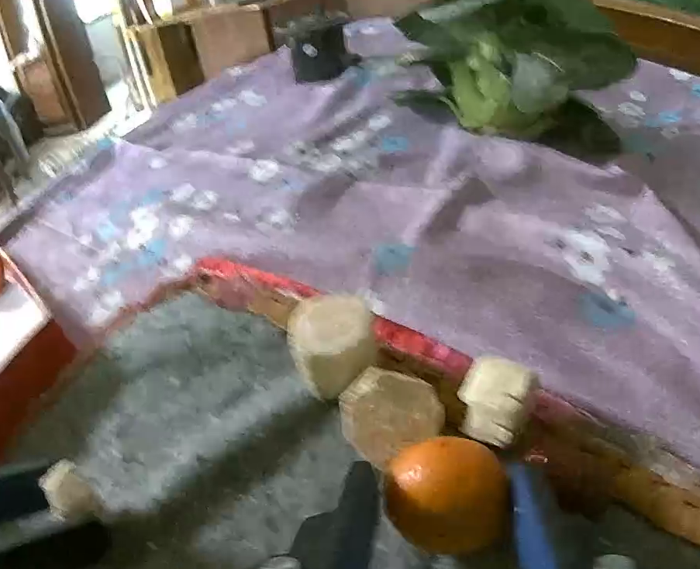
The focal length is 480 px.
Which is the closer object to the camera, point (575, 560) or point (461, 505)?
point (575, 560)

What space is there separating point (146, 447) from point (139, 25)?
2108mm

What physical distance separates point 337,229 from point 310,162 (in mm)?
87

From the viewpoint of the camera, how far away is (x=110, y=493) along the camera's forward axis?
0.500 ft

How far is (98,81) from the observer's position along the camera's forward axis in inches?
124.03

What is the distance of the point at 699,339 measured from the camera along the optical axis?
0.481 feet

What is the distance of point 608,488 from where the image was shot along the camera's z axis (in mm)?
115

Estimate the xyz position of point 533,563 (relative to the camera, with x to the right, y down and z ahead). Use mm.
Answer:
(35, 55, 77)

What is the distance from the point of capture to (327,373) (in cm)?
14.2

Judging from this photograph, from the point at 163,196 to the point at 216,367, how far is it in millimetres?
188

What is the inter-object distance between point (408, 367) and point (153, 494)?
0.337 feet

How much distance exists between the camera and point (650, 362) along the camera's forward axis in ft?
0.493

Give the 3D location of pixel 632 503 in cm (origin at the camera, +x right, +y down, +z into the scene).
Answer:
(8.1, 6.2, 11.0)

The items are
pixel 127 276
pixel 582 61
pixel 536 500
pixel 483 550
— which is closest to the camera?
pixel 536 500

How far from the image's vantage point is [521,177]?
24.6 cm

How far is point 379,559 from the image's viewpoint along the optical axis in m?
0.120

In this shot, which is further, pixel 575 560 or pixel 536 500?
pixel 536 500

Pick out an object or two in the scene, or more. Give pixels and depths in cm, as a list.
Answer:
- orange (448,492): 10.3 cm
